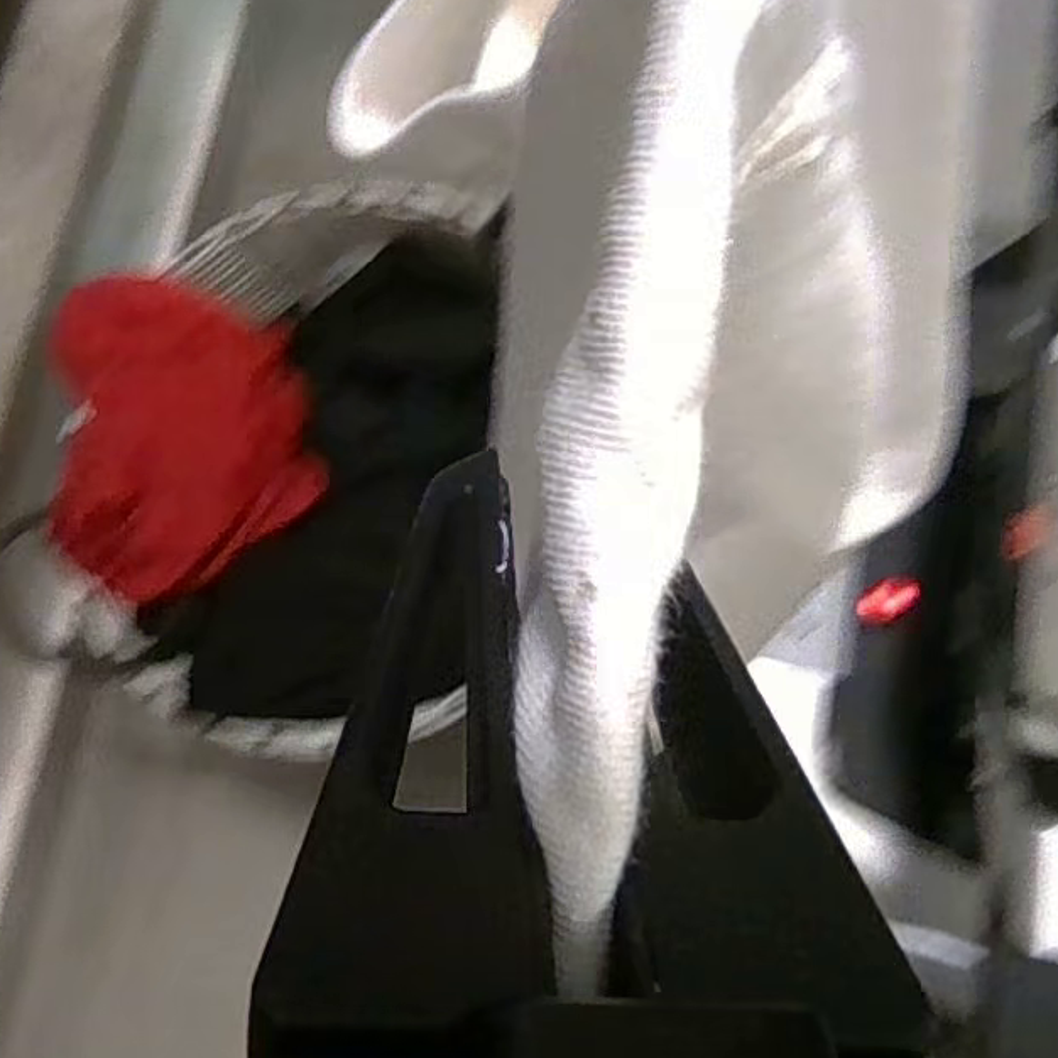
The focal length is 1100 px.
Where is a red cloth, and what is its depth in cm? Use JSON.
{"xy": [190, 474], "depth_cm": 64.1}
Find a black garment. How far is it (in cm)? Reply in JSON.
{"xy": [392, 343], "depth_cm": 66.2}
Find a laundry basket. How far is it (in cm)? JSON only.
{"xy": [272, 259], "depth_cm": 72.1}
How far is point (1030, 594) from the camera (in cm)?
47.7
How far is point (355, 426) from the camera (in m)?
0.662
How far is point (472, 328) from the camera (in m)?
0.646
